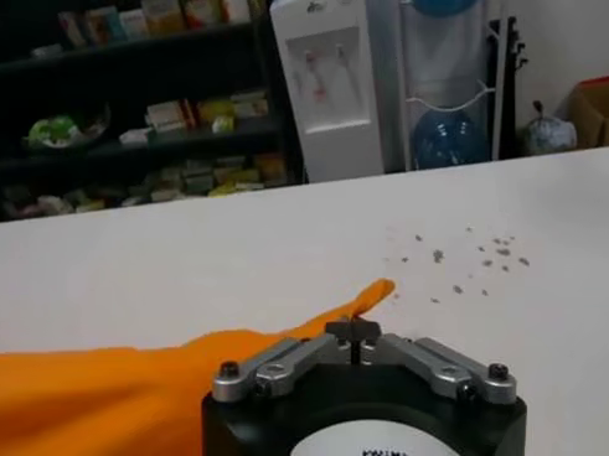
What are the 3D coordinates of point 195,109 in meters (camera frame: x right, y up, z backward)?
(-0.474, 0.517, -1.820)

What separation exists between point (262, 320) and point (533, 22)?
1729mm

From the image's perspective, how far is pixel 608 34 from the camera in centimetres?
151.2

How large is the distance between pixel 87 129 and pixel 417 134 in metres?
1.394

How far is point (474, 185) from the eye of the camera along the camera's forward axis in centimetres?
43.3

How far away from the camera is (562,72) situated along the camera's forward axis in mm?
1611

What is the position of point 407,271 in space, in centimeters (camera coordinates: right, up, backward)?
(9.1, -3.9, -35.3)

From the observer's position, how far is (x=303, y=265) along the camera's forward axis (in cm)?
39.0

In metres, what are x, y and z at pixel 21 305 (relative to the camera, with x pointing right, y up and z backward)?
(-0.292, -0.080, -0.437)

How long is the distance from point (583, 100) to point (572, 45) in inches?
8.94

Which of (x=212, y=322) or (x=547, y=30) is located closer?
(x=212, y=322)

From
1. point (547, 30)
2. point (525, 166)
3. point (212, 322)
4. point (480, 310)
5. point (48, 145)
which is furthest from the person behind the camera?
point (48, 145)

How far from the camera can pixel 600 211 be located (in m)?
0.358

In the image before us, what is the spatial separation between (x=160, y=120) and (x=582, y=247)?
176.3 cm

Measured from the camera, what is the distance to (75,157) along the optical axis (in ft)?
5.784

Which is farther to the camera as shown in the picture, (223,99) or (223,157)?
(223,157)

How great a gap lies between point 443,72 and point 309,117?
643mm

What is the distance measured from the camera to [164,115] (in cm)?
179.3

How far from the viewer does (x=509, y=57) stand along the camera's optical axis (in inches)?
59.90

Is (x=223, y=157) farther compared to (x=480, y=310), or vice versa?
(x=223, y=157)

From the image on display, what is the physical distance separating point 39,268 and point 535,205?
1.792 feet

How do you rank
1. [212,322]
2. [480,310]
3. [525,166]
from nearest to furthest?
[480,310] → [212,322] → [525,166]

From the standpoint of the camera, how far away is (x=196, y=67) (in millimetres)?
1765
